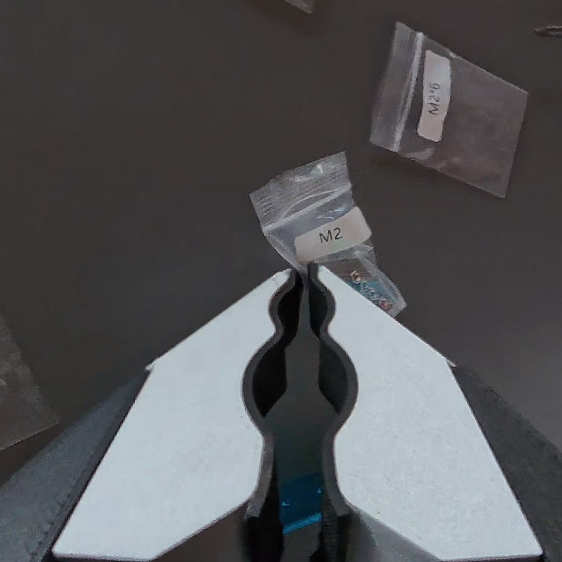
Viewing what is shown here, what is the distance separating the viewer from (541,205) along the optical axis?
198 millimetres

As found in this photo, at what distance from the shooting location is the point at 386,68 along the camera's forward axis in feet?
0.574

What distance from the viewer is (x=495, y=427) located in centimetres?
7.9

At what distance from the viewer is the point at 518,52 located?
19.5cm

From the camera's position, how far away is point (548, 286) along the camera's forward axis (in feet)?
0.649

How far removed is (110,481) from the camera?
0.074 meters

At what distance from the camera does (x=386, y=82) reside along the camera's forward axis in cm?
17.4

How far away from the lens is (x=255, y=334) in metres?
0.105
